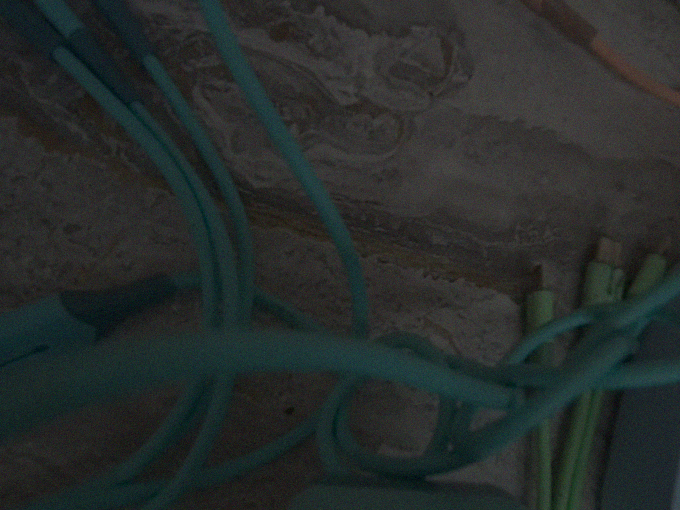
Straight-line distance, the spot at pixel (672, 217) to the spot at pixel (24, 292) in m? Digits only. 0.176
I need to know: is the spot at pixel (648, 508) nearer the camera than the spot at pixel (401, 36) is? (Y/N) Y
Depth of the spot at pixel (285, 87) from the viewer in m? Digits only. 0.145
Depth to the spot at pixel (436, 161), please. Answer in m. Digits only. 0.147
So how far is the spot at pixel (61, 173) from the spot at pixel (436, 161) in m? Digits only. 0.092
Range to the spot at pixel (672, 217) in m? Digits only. 0.153
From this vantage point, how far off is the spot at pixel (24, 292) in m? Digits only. 0.129
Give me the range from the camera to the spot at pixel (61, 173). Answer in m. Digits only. 0.135
